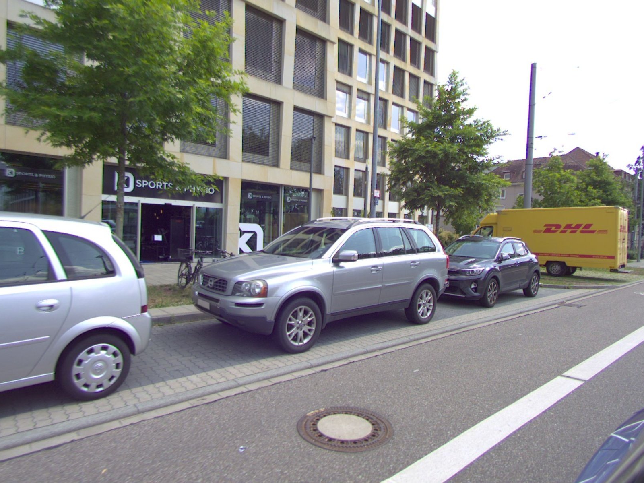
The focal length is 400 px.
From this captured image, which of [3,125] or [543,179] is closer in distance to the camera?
[3,125]

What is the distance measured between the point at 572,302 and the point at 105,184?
1472 centimetres

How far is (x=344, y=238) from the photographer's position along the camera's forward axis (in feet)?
19.3

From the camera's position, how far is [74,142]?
7285 millimetres

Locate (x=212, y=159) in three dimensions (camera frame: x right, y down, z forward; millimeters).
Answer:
(-4504, -3222, 16166)

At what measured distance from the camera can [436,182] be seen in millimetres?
15427

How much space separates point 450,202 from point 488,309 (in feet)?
20.9

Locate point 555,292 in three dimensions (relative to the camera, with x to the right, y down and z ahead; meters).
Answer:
(6.59, 1.38, 11.65)

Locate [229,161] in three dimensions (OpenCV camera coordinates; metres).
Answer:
(-3.93, -3.28, 16.71)

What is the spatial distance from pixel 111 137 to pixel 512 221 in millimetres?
16586

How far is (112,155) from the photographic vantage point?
738 cm

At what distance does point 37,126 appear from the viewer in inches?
249

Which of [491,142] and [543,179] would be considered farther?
[543,179]

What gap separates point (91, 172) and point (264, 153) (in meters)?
7.50

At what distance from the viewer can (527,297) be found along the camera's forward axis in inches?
417

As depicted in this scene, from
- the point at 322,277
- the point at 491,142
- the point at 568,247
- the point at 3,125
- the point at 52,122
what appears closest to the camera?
the point at 322,277

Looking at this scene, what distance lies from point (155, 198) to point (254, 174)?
4480mm

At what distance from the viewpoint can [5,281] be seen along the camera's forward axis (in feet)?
10.2

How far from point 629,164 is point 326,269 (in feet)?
262

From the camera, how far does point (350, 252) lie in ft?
18.2

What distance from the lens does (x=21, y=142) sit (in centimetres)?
1175

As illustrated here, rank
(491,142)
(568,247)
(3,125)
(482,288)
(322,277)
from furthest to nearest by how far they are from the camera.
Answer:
(568,247)
(491,142)
(3,125)
(482,288)
(322,277)

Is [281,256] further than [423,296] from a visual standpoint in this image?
No
